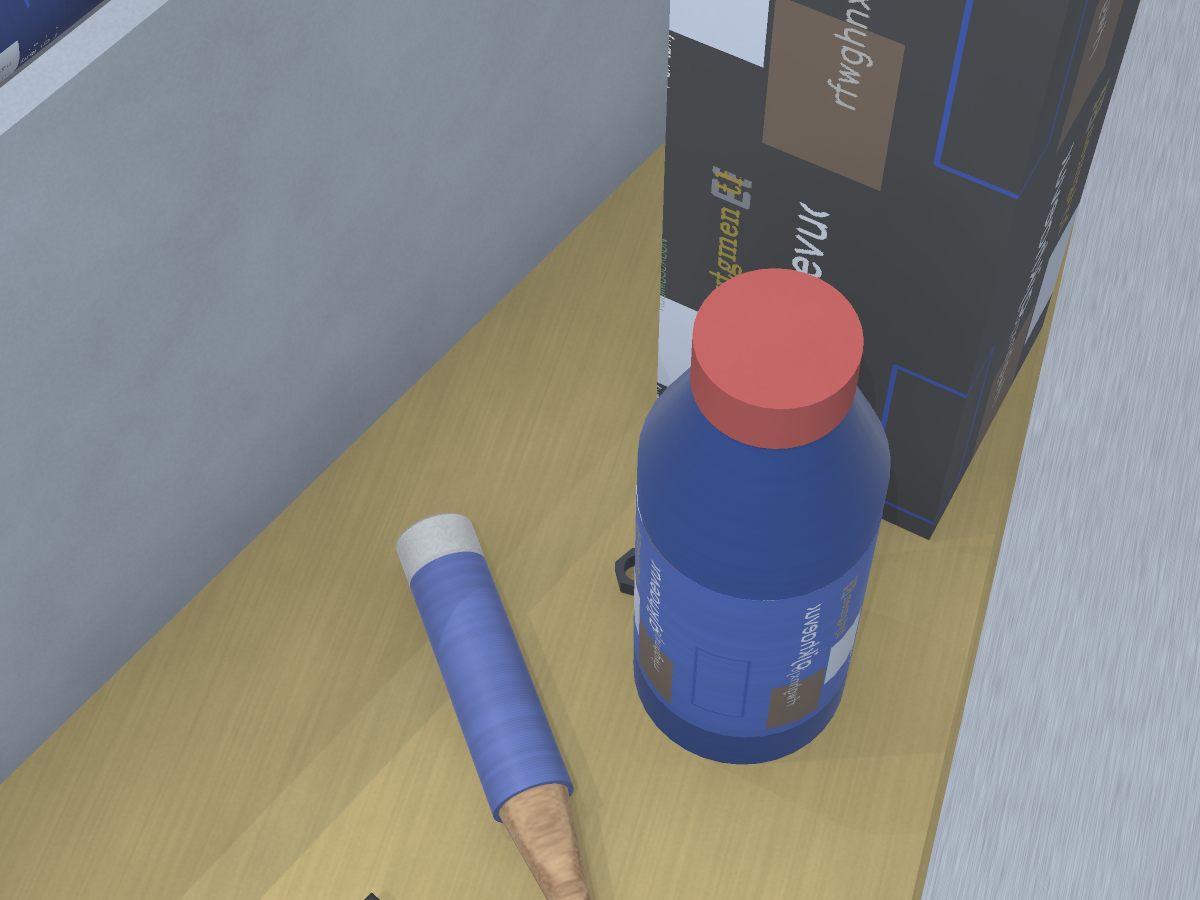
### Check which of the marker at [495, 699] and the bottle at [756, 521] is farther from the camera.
marker

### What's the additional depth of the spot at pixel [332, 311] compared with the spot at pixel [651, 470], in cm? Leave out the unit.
7.1

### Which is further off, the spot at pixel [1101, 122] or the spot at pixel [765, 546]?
spot at pixel [1101, 122]

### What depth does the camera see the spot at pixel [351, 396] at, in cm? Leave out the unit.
50.5

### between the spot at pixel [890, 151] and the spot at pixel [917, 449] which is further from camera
spot at pixel [917, 449]

